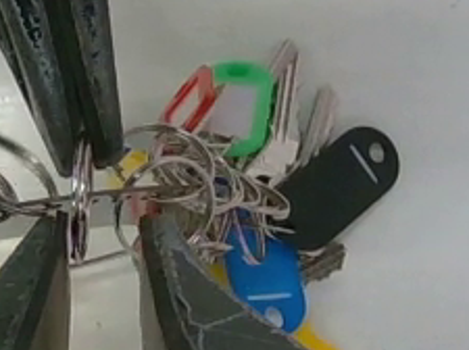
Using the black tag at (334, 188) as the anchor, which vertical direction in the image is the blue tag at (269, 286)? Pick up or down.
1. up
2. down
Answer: 2
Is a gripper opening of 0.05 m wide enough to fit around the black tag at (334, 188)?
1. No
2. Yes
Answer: 2
